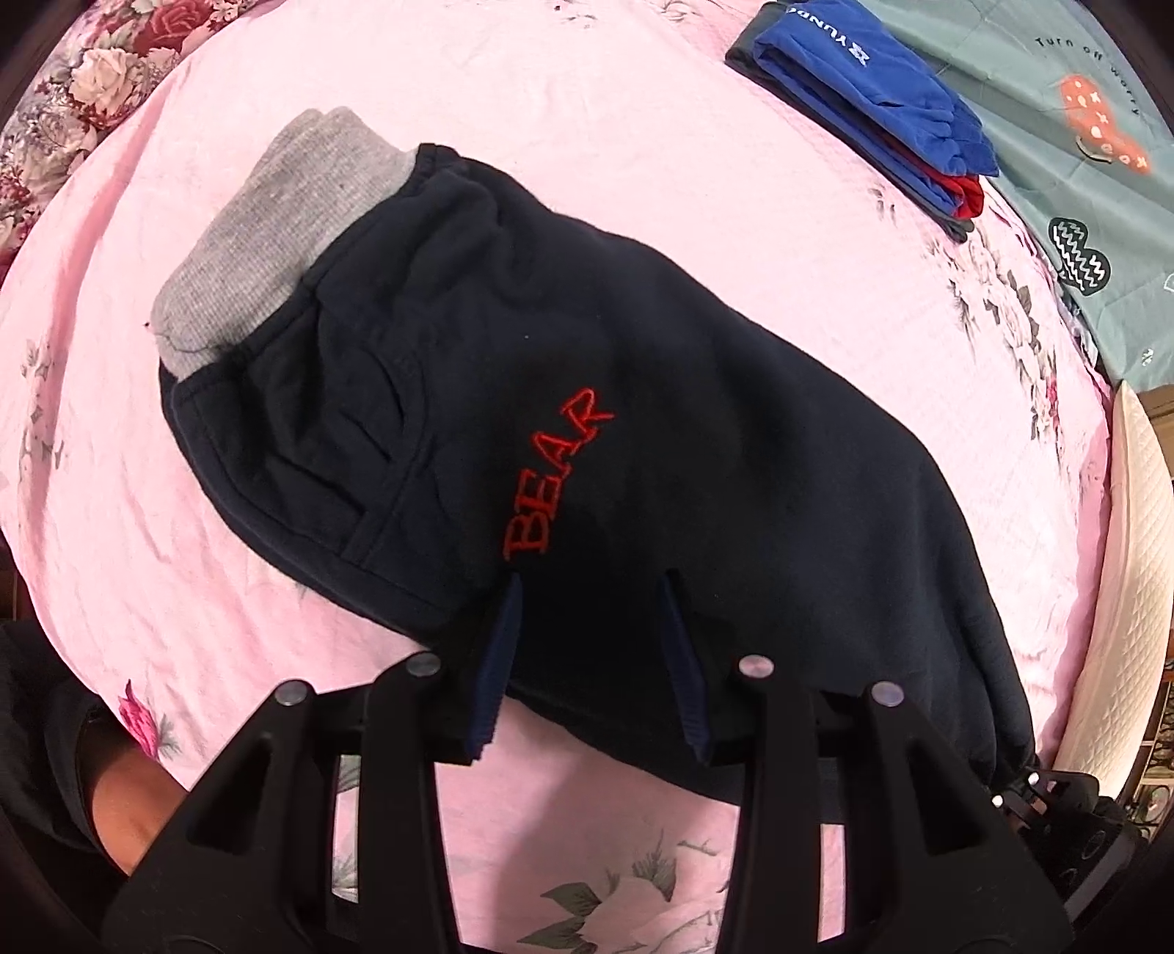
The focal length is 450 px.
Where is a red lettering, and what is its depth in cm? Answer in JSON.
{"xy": [527, 531], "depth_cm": 12.3}
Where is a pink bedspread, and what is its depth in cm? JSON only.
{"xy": [613, 107], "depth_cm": 19.6}
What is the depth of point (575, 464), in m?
0.127
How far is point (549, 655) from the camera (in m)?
0.123
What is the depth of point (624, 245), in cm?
13.2
